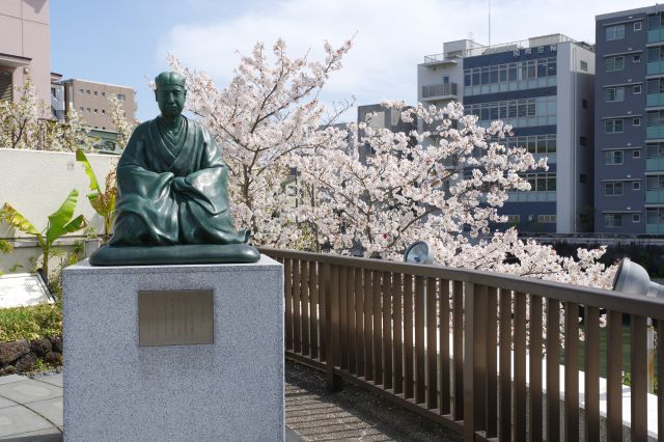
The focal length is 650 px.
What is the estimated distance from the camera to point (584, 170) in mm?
46406

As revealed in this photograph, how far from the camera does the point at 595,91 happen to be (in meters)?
44.8

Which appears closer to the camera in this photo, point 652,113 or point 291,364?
point 291,364

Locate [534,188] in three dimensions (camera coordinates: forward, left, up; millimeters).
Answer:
(46562, -14609, 2354)

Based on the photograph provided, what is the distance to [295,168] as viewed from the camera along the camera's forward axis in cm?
1270

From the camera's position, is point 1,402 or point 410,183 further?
point 410,183

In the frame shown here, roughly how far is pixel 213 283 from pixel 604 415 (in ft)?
7.89

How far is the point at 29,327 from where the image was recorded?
7051 mm

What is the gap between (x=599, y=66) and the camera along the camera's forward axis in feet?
143

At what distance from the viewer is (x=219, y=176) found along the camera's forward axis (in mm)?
4781

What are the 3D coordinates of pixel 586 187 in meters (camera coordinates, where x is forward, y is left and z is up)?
(46.81, -18.44, 2.44)

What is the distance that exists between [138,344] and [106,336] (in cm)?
20

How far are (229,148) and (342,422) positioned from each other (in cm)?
590

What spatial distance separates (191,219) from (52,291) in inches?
209

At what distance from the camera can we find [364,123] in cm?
1269

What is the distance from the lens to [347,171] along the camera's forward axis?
36.8ft

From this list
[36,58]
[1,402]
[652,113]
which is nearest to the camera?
[1,402]

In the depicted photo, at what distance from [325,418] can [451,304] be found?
1389 mm

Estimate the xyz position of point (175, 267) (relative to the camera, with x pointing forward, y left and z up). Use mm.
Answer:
(4074, 984, -291)

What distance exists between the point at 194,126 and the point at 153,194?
70cm

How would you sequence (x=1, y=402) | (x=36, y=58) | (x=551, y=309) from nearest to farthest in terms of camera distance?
(x=551, y=309) < (x=1, y=402) < (x=36, y=58)

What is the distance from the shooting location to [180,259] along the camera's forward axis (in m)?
4.16

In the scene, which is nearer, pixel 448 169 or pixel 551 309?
pixel 551 309
